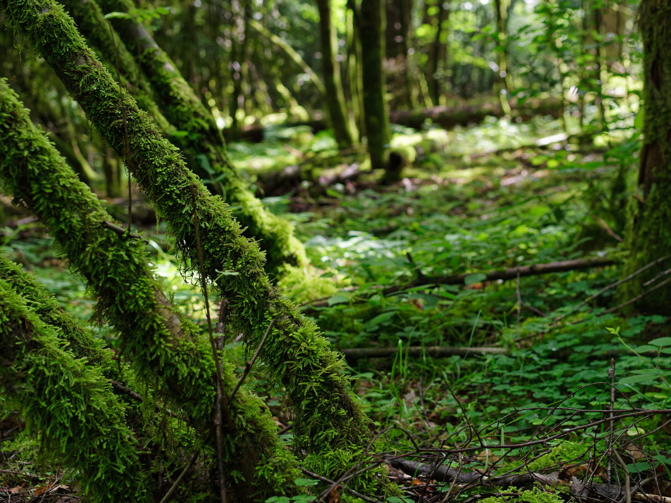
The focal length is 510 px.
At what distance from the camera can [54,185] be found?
5.20ft

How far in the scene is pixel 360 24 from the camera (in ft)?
29.7

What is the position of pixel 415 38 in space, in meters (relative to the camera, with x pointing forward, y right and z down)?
(14.74, 2.35, -6.21)

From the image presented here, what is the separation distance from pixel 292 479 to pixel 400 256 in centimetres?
313

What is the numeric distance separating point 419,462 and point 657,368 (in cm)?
115

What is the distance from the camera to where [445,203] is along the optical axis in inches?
302

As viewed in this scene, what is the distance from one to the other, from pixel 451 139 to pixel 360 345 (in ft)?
34.3

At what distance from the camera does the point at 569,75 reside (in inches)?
183

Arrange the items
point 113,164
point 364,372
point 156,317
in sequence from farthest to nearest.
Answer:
point 113,164, point 364,372, point 156,317

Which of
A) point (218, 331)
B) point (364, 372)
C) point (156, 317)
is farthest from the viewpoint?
point (364, 372)

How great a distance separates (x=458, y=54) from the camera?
1601cm

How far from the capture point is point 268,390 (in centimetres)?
231

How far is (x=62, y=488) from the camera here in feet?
7.54

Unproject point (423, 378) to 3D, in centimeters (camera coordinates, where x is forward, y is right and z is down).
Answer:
(317, 55, 79)

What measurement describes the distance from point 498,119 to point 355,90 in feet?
15.7

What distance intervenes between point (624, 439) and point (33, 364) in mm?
2163

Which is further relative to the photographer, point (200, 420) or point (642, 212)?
point (642, 212)

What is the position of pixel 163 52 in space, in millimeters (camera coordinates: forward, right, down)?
(3781, -1252, -1454)

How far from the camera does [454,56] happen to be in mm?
17583

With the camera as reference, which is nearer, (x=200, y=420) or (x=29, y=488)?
(x=200, y=420)

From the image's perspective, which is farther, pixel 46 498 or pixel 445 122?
pixel 445 122

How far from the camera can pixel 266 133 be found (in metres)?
13.0

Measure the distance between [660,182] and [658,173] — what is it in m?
0.06
